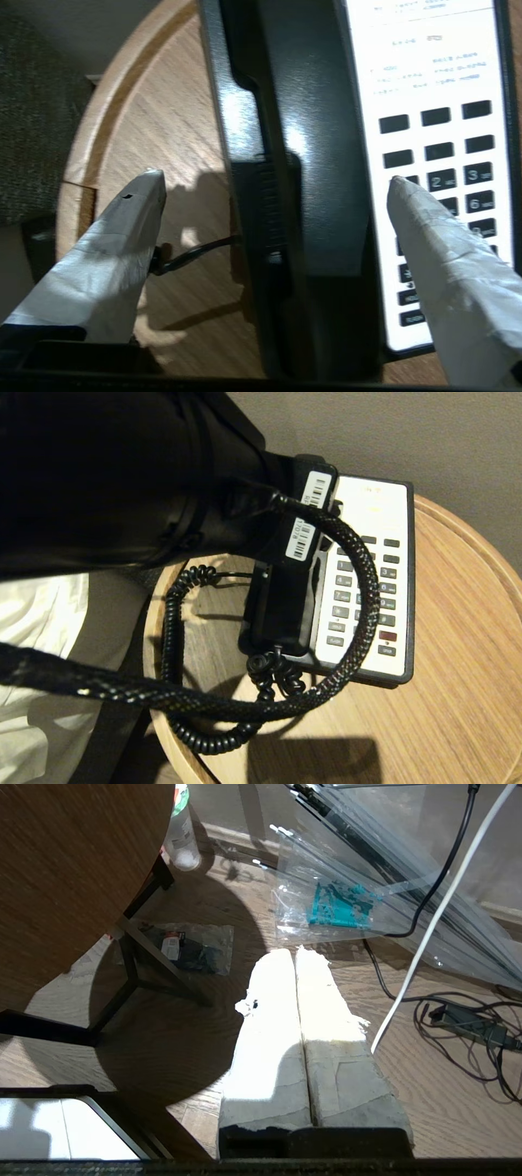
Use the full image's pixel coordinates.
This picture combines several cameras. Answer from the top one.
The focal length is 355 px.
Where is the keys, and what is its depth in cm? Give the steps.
Location: (479, 175)
Edge pixels: (464, 175), (491, 171)
Apparent size = √((491 − 464)² + (175 − 171)²) = 27 px
Actual size ≈ 1.4 cm
Distance from the camera = focal length × actual size ÷ apparent size = 355 × 1.4 ÷ 27 = 18.4 cm
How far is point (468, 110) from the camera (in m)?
0.172
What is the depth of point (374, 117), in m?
0.172
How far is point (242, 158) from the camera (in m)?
0.171
